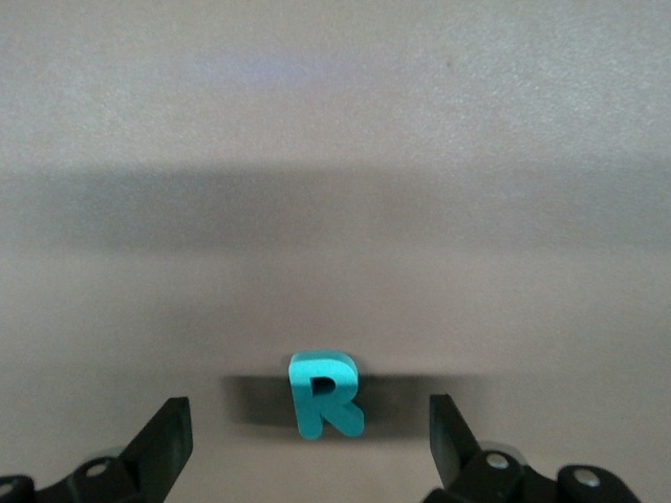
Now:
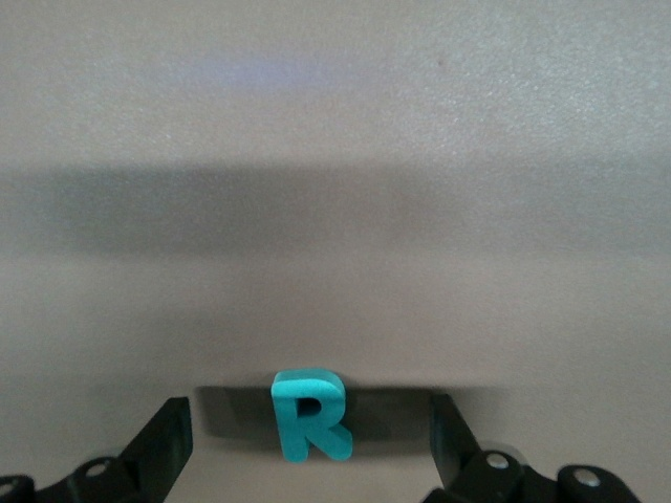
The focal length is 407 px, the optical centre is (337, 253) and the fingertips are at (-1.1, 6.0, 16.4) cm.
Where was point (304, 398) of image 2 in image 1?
[319, 377]
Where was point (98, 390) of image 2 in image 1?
[108, 380]
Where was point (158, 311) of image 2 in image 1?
[164, 304]
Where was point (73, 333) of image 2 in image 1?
[84, 325]
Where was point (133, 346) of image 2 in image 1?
[143, 337]
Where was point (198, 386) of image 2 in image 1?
[209, 374]
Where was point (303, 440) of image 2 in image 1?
[318, 417]
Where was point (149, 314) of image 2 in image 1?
[155, 307]
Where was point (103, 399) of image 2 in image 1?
[113, 389]
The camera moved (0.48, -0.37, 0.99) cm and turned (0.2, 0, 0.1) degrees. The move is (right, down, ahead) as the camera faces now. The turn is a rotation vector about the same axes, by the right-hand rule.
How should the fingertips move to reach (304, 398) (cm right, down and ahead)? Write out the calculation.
Match in image 1: (319, 377)
Lens distortion: small
Corrected for the turn = (319, 377) rotated by (-0.2, 0, -0.1) degrees = (319, 379)
Shift in y = 379 - 398 = -19 px
Pixels from centre = 379 - 253 = 126 px
Depth = (focal length * move down - pixels from centre * move ahead) / shift = (407 * (-0.37) - 126 * 0.99) / (-19) = (-150.59 - 124.74) / (-19) = -275.33 / (-19) = 14.5 cm
Right of the camera = (x - centre x) * depth / focal length = (304 - 337) * 14.5 / 407 = -1.2 cm
Down from the camera = (y - centre y) * depth / focal length = (398 - 253) * 14.5 / 407 = 5.2 cm
From the fingertips = (right, down, depth) - fingertips = (-1.2, 5.2, 14.5) - (-1.1, 6.0, 16.4) = (-0.1, -0.8, -1.9) cm
Between the fingers? yes
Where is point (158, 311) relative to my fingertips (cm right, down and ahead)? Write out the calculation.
Match in image 1: (164, 304)
Lens distortion: small
Corrected for the turn = (164, 304) rotated by (-0.2, 0, -0.1) degrees = (164, 306)
Shift in x = 164 - 158 = 6 px, too small to triangulate
Estimated depth: about 14.5 cm
Right of the camera = (x - centre x) * depth / focal length = (158 - 337) * 14.5 / 407 = -6.4 cm
Down from the camera = (y - centre y) * depth / focal length = (311 - 253) * 14.5 / 407 = 2.1 cm
From the fingertips = (right, down, depth) - fingertips = (-6.4, 2.1, 14.5) - (-1.1, 6.0, 16.4) = (-5.3, -3.9, -1.9) cm
Between the fingers? no
